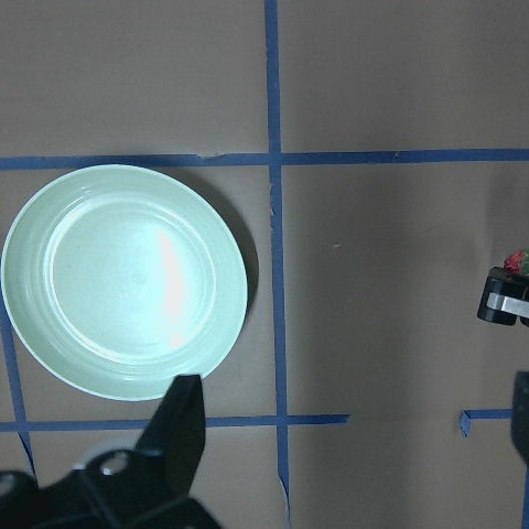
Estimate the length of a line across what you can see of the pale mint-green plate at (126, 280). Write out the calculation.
True span ≈ 19.7 cm
Edge pixels: (16, 329), (229, 232)
Apparent span = √((229 − 16)² + (329 − 232)²) = 234 px
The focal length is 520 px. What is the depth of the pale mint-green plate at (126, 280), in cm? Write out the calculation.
Distance = focal length × true span ÷ apparent span = 520 × 19.7 ÷ 234 = 43.8 cm
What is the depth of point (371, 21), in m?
0.406
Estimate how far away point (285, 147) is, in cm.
42.5
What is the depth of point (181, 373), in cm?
45.1
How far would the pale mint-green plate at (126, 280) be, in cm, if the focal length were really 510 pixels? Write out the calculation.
Distance = focal length × true span ÷ apparent span = 510 × 19.7 ÷ 234 = 42.9 cm
